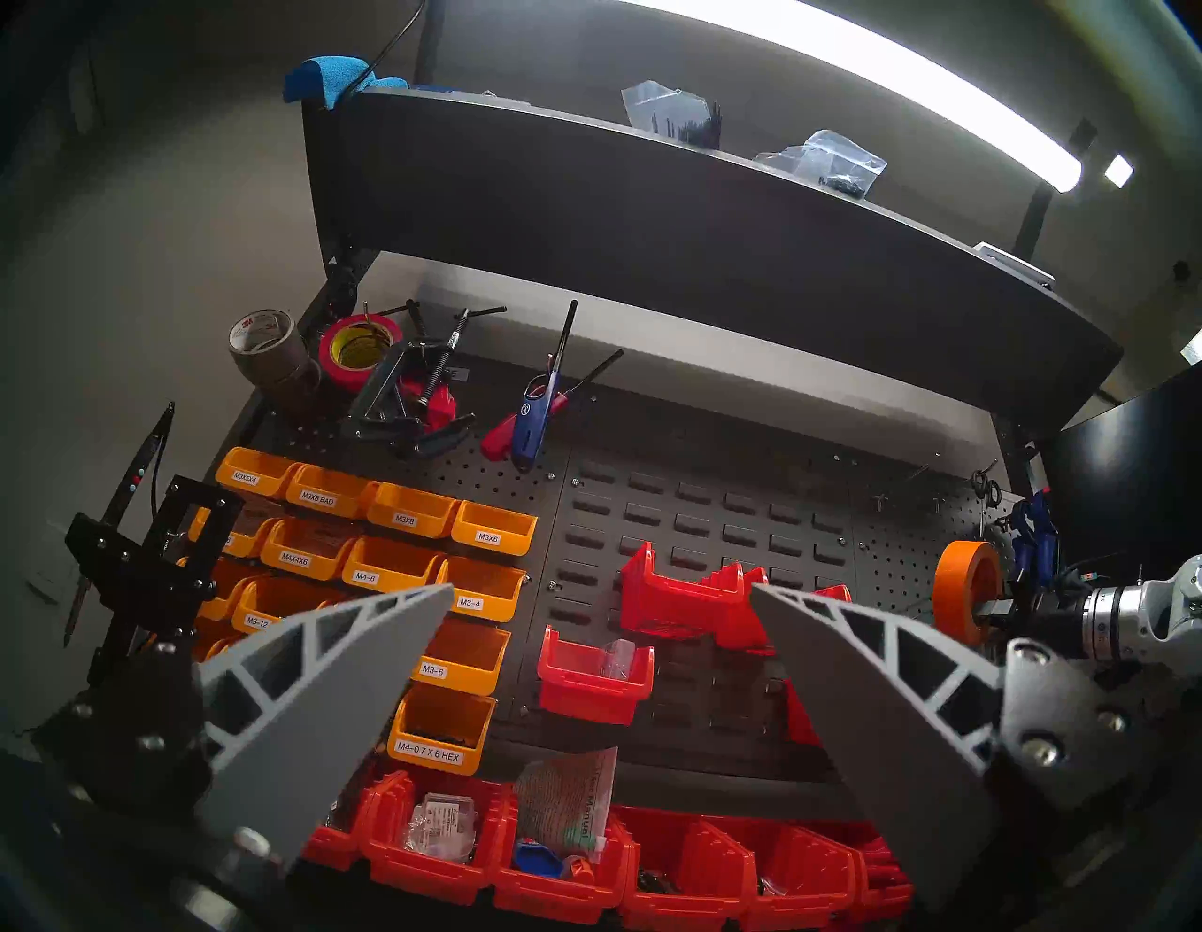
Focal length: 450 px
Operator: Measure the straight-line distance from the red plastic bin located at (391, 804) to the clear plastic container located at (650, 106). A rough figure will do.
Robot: 32 inches.
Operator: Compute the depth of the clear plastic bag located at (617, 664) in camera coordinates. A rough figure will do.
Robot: 17 inches.
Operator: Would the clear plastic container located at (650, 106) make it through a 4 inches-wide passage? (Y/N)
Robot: Y.
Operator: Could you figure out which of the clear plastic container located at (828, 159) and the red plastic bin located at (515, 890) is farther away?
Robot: The clear plastic container.
